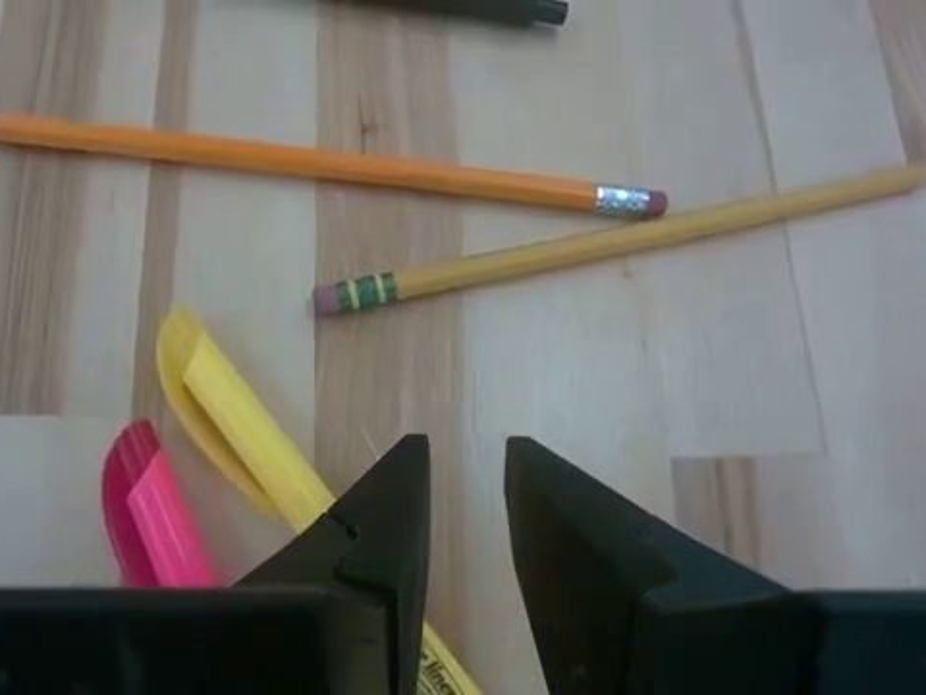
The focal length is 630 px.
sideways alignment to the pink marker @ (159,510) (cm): left 6.5
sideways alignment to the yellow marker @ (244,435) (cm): left 4.9
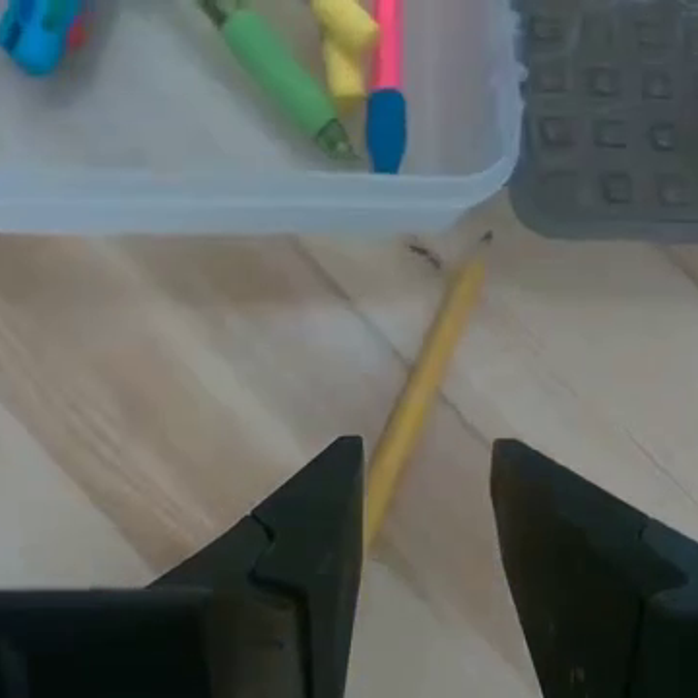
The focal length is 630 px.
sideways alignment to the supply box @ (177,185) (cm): left 5.0
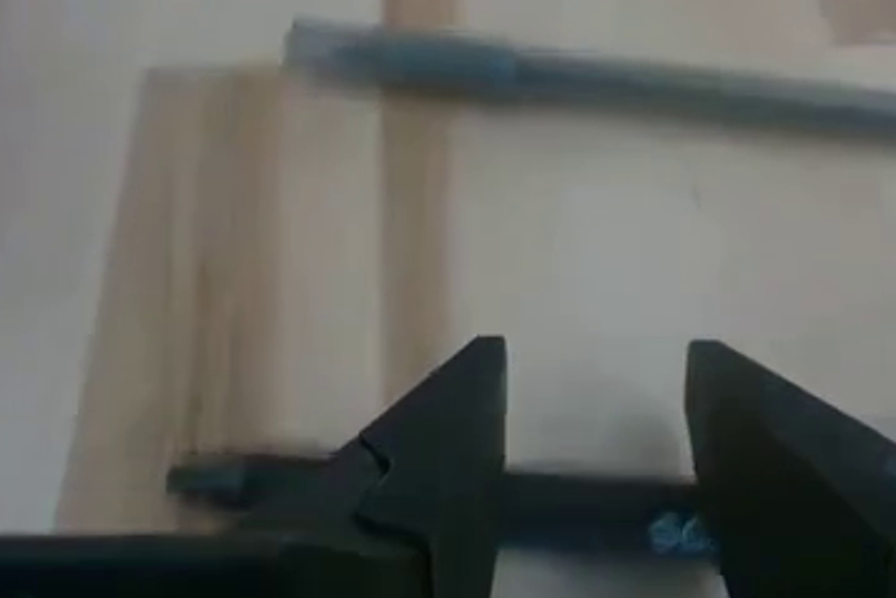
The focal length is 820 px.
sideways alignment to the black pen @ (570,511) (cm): left 0.4
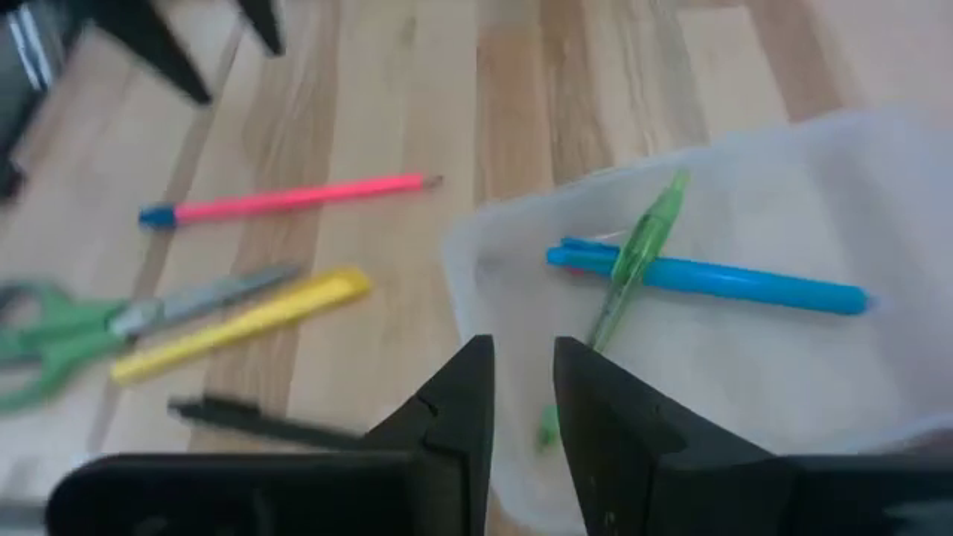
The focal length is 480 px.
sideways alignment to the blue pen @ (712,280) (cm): right 9.2
